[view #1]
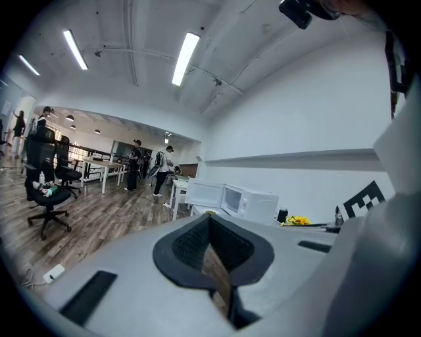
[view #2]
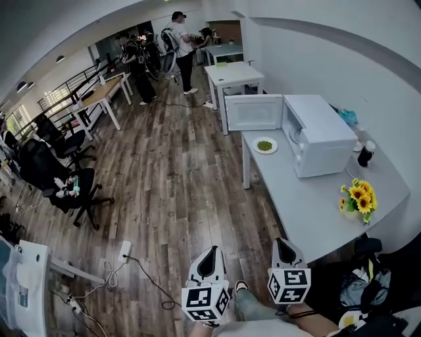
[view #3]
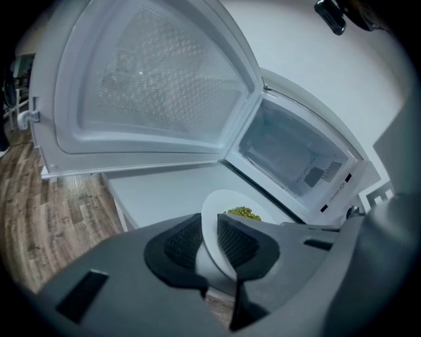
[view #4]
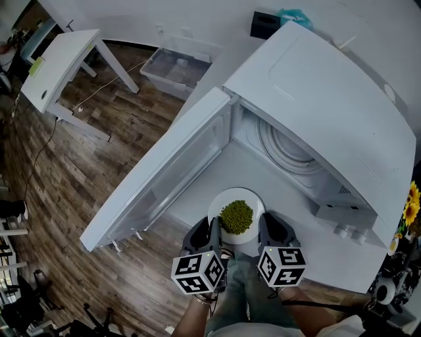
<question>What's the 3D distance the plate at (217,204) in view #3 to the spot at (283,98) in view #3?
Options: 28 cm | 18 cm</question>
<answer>28 cm</answer>
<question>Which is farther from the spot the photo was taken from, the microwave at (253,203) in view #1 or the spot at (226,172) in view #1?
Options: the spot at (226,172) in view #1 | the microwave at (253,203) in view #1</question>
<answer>the spot at (226,172) in view #1</answer>
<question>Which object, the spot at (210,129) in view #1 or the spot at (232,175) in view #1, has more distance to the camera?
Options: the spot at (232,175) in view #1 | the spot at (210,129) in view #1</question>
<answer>the spot at (210,129) in view #1</answer>
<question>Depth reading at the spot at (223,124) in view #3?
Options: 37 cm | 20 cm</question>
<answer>20 cm</answer>
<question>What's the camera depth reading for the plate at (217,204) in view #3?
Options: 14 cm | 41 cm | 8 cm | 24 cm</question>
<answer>14 cm</answer>
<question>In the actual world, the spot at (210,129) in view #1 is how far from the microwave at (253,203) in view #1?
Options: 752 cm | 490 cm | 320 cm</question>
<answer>320 cm</answer>
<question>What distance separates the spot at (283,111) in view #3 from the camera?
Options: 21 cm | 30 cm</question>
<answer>21 cm</answer>
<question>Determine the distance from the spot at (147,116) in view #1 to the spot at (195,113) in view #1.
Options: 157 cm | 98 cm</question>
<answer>157 cm</answer>
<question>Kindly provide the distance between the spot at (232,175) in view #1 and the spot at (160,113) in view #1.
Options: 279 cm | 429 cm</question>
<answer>279 cm</answer>
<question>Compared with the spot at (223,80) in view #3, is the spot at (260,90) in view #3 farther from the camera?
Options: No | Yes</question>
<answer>Yes</answer>
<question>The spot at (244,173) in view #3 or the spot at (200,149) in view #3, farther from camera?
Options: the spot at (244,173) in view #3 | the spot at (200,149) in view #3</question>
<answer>the spot at (244,173) in view #3</answer>
